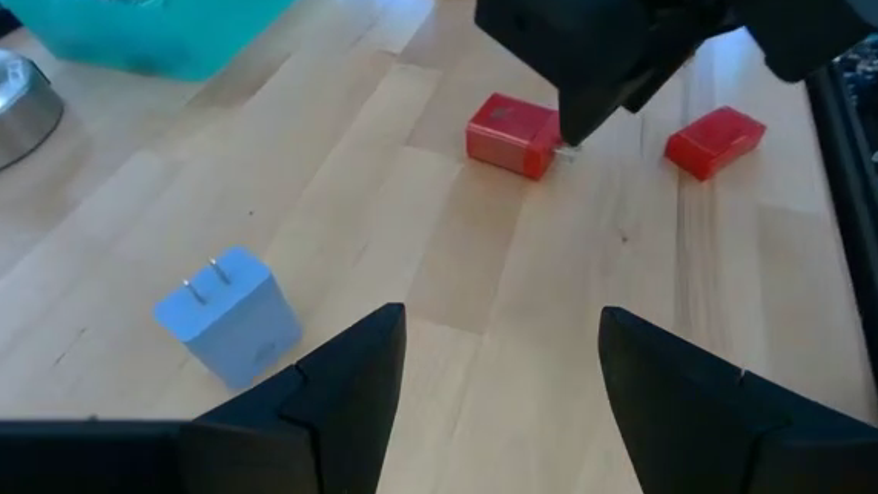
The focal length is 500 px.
Can you tell whether the lavender plug block near [234, 315] is broader than 1.8 cm?
yes
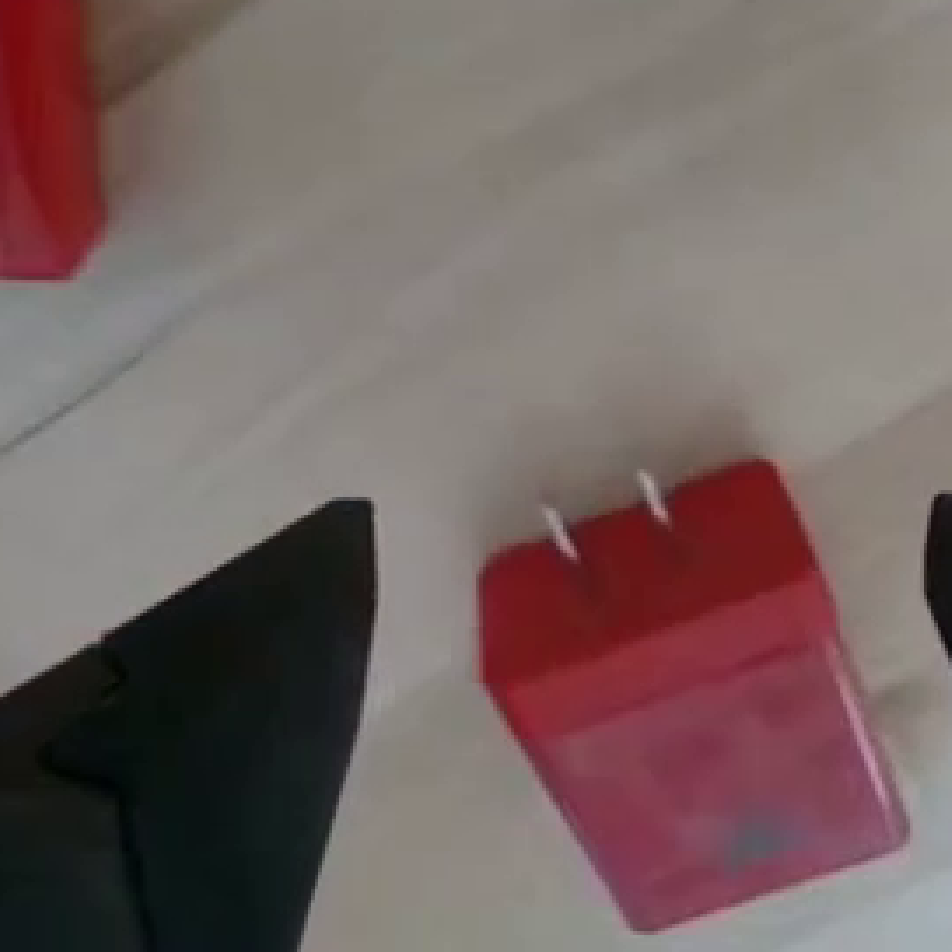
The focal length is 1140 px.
Can you tell whether the red plug-shaped block near [691, 694] is broader than 2 cm?
yes
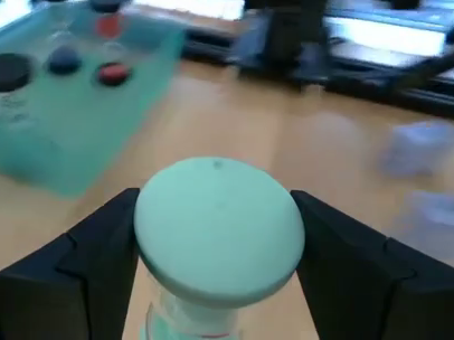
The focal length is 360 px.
Can you tell whether the mint cap near [217, 230] is broader than 2 cm?
yes
